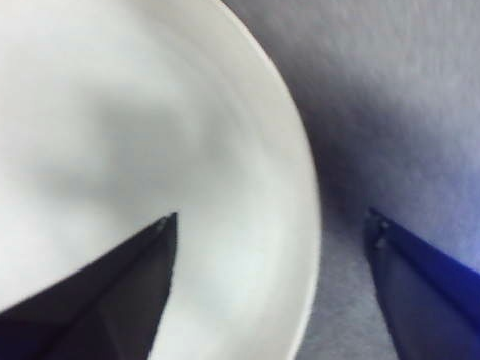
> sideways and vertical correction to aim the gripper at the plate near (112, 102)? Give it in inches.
2.3 to the left, then 0.9 up
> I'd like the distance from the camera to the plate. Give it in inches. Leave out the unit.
6.8
